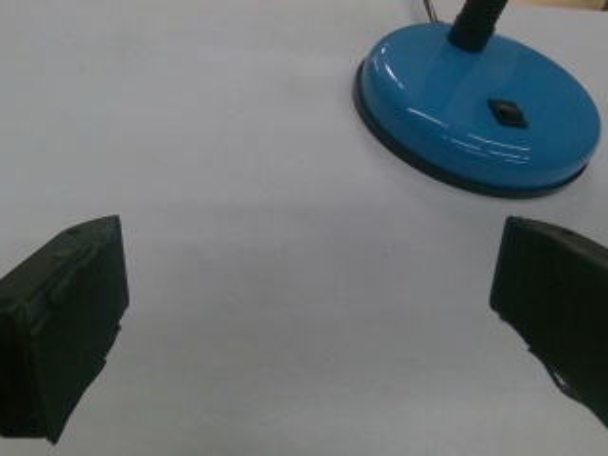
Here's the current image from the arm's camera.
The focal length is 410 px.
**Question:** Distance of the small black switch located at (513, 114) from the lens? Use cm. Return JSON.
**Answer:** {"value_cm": 22.8}

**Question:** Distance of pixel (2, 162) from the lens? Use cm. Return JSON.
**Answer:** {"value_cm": 17.8}

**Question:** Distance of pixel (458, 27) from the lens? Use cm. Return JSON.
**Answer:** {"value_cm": 26.4}

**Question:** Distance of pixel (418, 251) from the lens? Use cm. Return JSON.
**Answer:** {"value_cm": 19.4}

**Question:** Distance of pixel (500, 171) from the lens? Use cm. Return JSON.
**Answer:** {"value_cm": 21.7}

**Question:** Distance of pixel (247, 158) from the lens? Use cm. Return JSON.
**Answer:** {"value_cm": 21.0}

